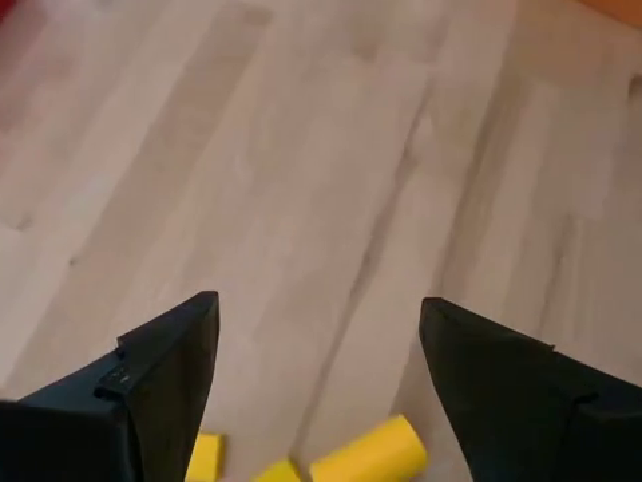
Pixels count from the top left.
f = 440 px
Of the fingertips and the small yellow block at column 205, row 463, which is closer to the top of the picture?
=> The fingertips.
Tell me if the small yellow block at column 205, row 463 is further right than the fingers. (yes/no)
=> No.
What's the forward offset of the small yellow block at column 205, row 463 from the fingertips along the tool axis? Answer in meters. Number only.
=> 0.090
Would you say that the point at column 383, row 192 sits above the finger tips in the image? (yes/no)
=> Yes.
